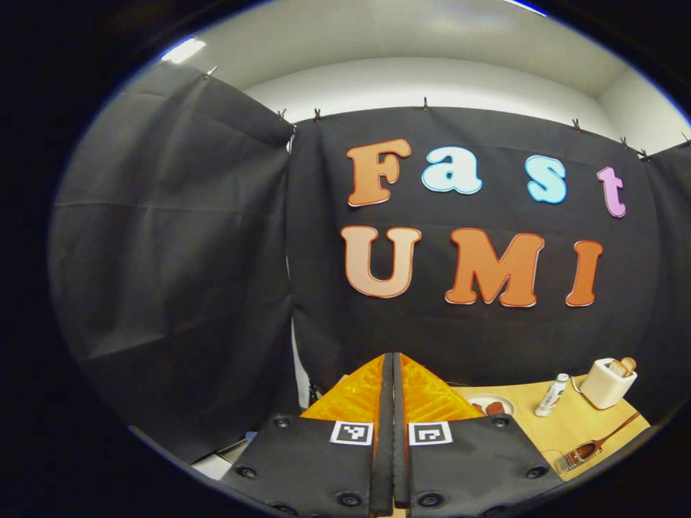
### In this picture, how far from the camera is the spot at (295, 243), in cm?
107.7 cm

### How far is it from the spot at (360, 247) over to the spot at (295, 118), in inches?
36.2 in

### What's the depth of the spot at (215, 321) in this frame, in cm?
71.1 cm

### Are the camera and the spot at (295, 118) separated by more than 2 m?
No

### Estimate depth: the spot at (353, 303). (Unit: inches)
39.0 in

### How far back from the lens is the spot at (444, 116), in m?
0.773 m

